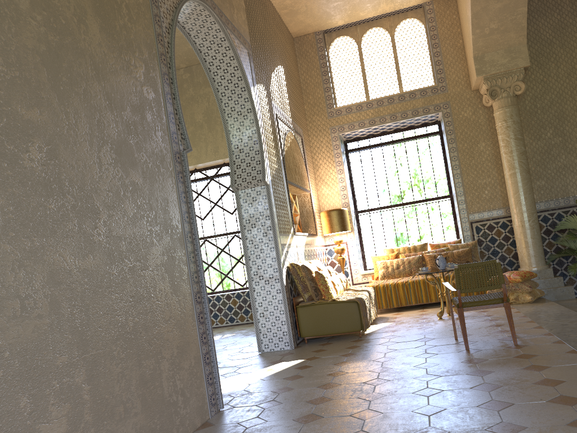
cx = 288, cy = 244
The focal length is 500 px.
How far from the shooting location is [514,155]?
12031 millimetres

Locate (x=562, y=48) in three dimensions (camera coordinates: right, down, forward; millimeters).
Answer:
(6920, -4936, 12595)

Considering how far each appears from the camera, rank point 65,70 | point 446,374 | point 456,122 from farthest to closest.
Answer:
point 456,122, point 446,374, point 65,70

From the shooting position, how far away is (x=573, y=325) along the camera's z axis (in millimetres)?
7652

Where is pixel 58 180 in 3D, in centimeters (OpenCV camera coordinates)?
(-176, -49, 381)

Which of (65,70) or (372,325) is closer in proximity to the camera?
(65,70)

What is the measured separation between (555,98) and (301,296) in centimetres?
842

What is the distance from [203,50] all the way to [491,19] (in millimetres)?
6992

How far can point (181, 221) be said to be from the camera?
568 cm

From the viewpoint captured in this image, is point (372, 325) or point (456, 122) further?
point (456, 122)

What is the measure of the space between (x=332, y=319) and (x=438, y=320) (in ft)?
7.45

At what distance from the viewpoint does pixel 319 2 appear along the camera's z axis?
12607 millimetres

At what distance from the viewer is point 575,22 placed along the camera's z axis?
12526 millimetres

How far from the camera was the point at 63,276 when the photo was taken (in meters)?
3.69

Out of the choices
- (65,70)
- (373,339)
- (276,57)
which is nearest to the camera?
(65,70)

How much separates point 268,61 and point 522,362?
317 inches

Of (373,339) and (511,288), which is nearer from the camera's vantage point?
(373,339)

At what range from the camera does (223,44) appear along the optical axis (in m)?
8.57

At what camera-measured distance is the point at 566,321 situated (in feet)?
26.4

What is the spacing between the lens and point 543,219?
12.7m

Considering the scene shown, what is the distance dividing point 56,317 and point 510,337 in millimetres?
6326

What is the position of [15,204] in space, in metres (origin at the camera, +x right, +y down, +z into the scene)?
(-1.84, -0.27, 3.36)

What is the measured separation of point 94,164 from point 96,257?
82 centimetres
